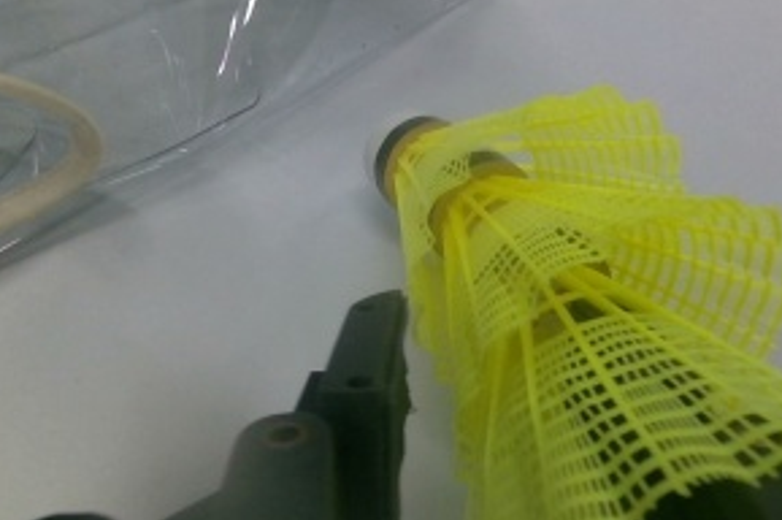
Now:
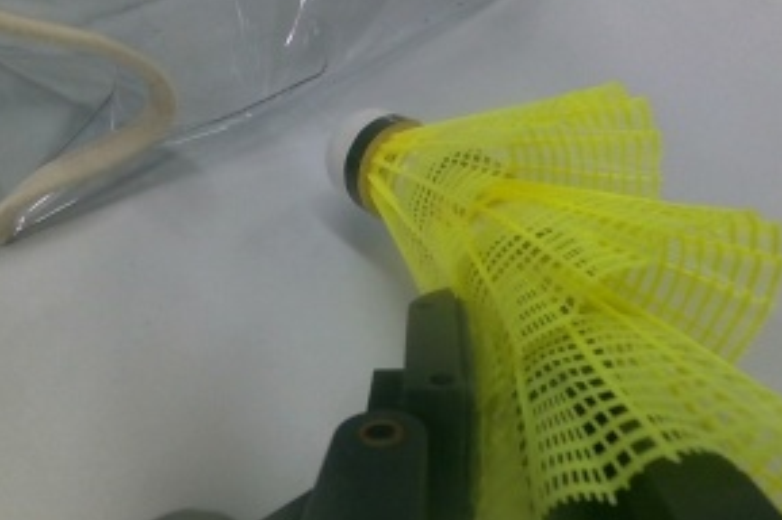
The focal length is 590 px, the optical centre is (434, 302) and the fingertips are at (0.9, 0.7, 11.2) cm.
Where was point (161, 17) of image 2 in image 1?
[83, 57]
